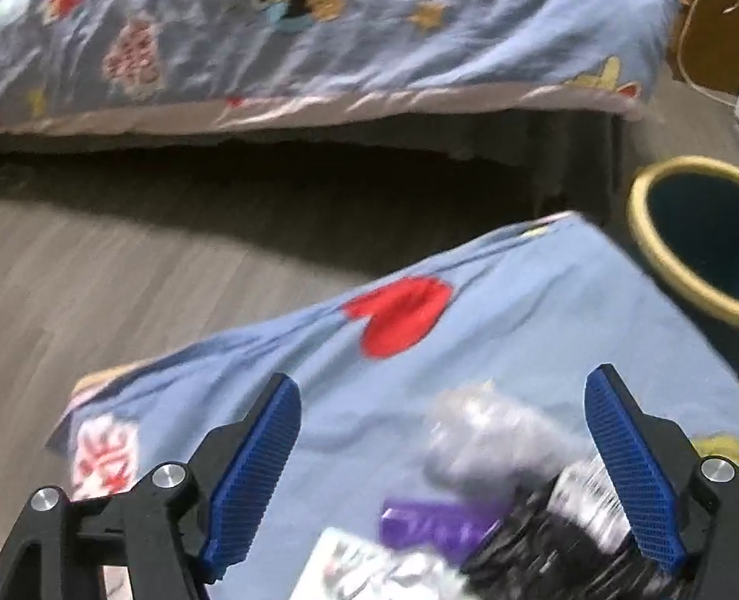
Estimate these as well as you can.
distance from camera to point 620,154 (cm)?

60.9 cm

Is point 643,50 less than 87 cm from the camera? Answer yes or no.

yes

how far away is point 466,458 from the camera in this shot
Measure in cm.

27.7 cm

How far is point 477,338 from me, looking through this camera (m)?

0.363 m

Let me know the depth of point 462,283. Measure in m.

0.395 m

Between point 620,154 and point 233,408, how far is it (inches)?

24.4 in

